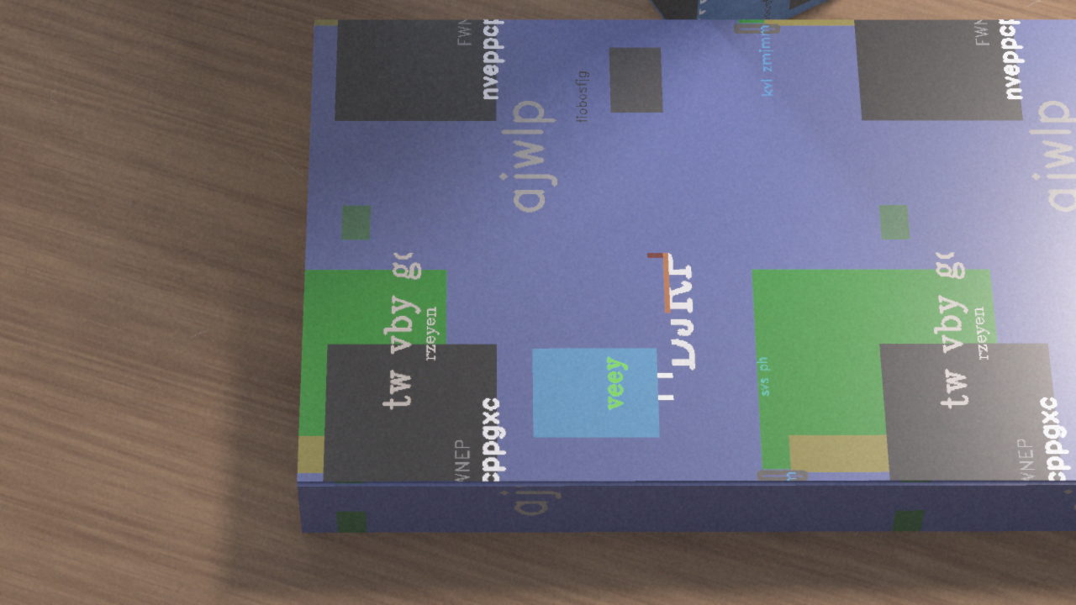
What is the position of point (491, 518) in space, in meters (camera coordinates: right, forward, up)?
(-0.013, 0.919, -0.061)

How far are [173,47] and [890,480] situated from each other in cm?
27.4

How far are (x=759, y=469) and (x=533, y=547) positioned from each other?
0.069 meters

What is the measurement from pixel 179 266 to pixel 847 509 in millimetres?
214

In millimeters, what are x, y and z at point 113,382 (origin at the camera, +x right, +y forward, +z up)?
(-124, 952, -23)

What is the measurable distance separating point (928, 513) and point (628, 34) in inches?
7.03

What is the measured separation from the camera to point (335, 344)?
3.045 feet

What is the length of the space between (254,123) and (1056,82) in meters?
0.245

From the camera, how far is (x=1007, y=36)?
0.992 m

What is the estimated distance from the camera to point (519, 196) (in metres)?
0.957

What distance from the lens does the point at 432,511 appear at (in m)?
0.916

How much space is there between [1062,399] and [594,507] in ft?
0.446

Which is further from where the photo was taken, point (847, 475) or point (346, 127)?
point (346, 127)

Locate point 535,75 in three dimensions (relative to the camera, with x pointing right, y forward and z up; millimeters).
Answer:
(-1, 982, 69)

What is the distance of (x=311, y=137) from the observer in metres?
0.968

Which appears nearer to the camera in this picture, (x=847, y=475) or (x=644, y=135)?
(x=847, y=475)

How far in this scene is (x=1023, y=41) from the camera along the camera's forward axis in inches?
39.00

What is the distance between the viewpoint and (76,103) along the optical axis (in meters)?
1.008

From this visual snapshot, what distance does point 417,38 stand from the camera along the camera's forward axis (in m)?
0.989

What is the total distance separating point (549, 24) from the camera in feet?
3.255
